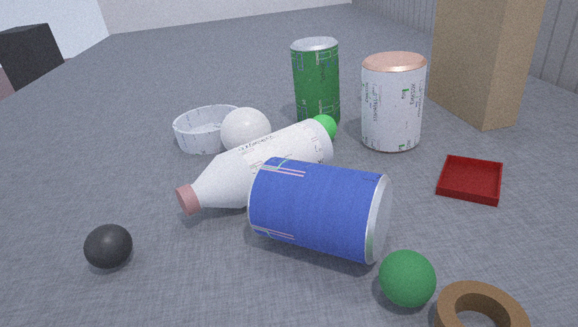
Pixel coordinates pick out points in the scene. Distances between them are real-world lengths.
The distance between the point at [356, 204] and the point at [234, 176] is 13.3 cm.
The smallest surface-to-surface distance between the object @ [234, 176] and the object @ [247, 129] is 2.1 cm.
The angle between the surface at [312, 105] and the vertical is 0°.
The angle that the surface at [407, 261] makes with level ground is 9°.
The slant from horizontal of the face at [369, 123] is 90°.
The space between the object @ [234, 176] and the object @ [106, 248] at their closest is 5.3 cm.
